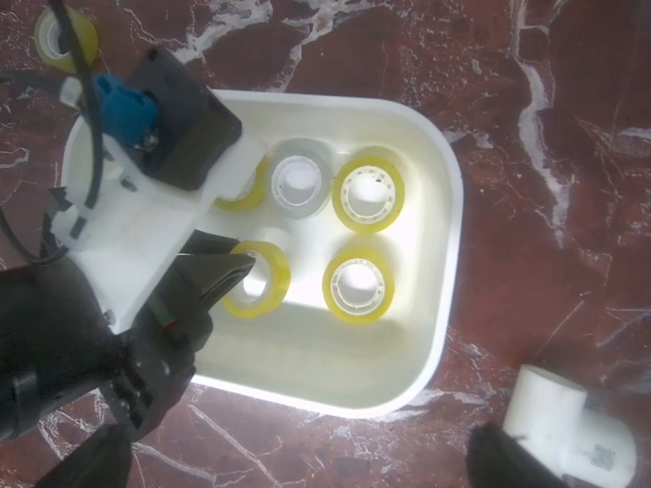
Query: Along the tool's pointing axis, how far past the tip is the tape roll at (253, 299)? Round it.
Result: approximately 6 inches
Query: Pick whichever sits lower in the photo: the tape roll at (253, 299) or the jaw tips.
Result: the jaw tips
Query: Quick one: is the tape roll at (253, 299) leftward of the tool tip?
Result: yes
